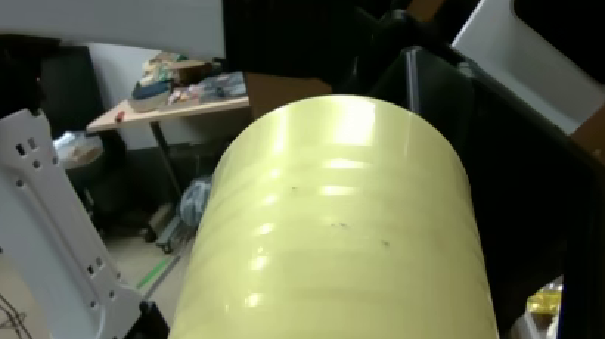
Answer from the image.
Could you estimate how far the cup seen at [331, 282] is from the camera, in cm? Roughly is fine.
7 cm
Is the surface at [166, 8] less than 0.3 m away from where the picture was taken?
yes
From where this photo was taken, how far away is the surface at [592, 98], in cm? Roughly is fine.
14 cm
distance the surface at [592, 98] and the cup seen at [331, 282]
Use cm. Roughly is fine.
12 cm
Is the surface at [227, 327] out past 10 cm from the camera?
no
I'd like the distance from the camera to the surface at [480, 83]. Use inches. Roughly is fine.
5 in
